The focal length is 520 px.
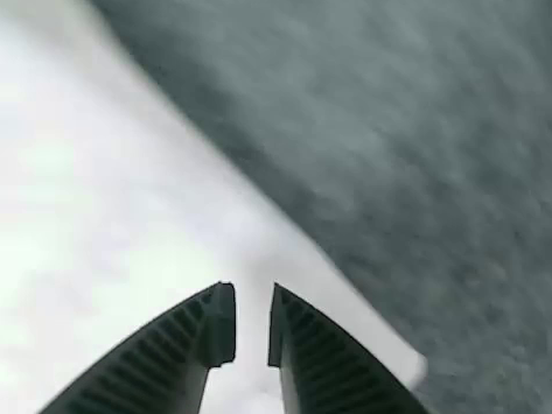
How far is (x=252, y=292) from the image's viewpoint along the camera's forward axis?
156 mm

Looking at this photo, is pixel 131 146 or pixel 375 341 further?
pixel 375 341

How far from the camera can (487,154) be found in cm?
15.3

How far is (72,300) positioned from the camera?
150 mm

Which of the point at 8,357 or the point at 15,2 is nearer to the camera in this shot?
the point at 15,2

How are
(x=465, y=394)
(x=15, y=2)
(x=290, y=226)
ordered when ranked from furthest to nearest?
(x=465, y=394) > (x=290, y=226) > (x=15, y=2)

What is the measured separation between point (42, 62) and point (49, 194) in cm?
3.4

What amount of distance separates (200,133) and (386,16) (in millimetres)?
58

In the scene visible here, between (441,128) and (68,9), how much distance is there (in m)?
0.10

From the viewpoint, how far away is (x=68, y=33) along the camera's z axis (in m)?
0.13

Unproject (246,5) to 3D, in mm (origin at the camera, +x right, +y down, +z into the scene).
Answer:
(-7, -51, 135)

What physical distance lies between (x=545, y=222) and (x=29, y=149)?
149 millimetres

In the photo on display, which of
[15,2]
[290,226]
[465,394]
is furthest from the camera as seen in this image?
[465,394]

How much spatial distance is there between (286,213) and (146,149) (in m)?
0.04

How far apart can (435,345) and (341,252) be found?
0.05 meters

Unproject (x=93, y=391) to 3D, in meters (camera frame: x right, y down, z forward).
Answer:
(-0.031, 0.032, 0.090)

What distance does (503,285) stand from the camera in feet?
0.54

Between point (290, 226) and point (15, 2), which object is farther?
point (290, 226)

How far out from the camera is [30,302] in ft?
0.49

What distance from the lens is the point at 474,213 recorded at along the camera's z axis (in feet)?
0.52

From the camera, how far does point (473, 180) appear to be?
0.15 m

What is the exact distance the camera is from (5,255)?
0.14 metres

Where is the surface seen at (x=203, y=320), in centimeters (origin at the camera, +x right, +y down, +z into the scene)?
(-1.6, 2.5, 11.5)
